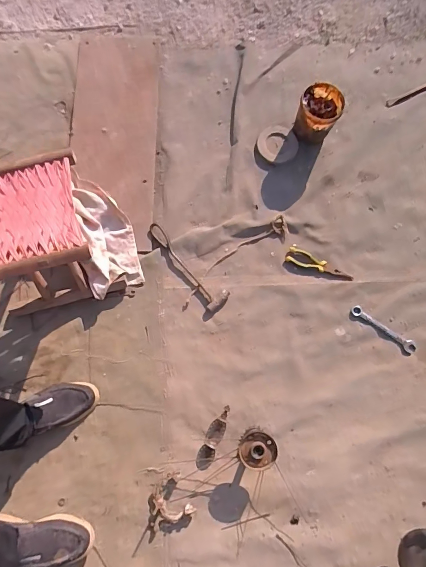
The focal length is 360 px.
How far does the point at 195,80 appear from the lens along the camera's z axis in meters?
1.117

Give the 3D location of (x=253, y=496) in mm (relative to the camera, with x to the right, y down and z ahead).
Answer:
(98, 508, 870)

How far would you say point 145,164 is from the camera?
1069mm

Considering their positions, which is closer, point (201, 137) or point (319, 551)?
point (319, 551)

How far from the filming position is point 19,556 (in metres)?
0.754

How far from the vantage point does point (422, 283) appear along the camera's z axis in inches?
38.79

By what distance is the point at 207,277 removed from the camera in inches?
39.60

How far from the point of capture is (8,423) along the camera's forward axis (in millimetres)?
726

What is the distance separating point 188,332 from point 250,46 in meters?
0.900

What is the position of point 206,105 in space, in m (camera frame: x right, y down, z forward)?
(-0.019, -0.536, 1.096)

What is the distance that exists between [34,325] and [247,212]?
663 millimetres

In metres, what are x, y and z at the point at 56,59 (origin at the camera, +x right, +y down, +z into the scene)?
(-0.492, -0.702, 1.142)

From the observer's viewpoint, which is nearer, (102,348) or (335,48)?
(102,348)

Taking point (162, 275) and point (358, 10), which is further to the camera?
point (358, 10)

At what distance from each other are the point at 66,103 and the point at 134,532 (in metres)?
1.193

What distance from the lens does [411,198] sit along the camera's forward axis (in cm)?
103.7

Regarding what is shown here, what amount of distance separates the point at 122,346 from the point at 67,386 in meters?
0.165

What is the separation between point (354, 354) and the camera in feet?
3.134

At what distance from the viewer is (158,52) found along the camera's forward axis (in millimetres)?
1102

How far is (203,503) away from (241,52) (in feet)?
4.148

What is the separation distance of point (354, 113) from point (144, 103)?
629 mm
